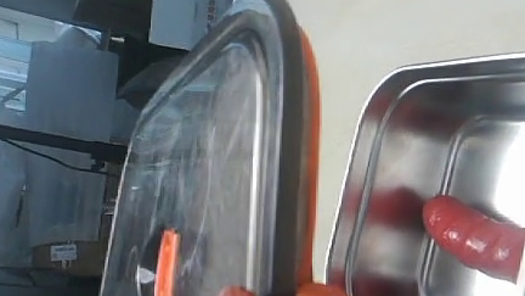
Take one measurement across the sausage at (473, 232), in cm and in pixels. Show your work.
Actual span ~ 2.6 cm
Edges: (462, 261), (482, 214)
Span in pixels = sqrt((482 - 462)**2 + (261 - 214)**2) = 51 px
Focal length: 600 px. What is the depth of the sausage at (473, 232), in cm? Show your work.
Distance from the camera = focal length * actual span / span in pixels = 600 * 2.6 / 51 = 30.6 cm
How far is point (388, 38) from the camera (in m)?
0.464
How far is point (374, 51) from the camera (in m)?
0.479
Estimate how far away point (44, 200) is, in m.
1.788
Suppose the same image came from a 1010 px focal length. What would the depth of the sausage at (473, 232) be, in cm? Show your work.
Distance from the camera = focal length * actual span / span in pixels = 1010 * 2.6 / 51 = 51.5 cm
